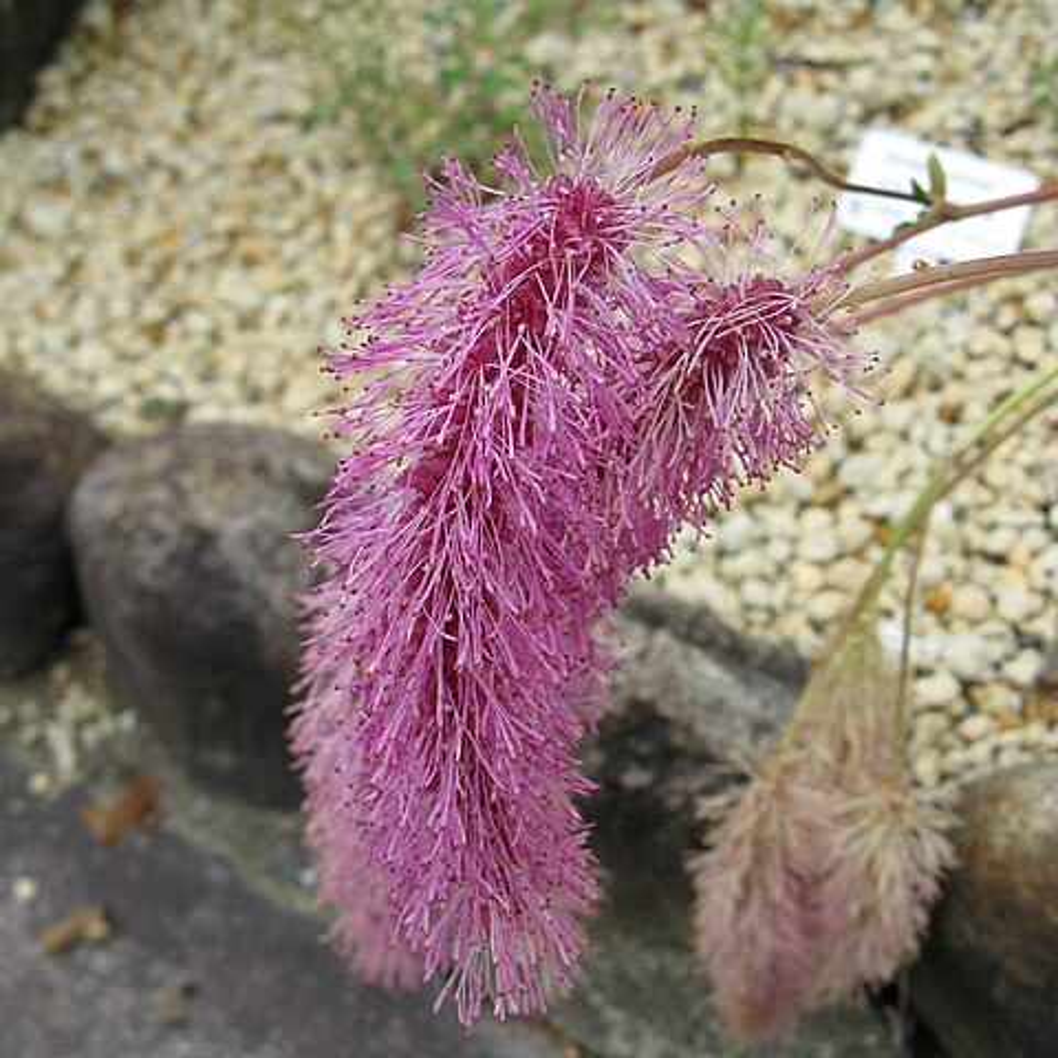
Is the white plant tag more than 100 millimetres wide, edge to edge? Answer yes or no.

no

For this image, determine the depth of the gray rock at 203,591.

962 millimetres

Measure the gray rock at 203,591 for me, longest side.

174 millimetres

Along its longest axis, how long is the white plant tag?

89 millimetres

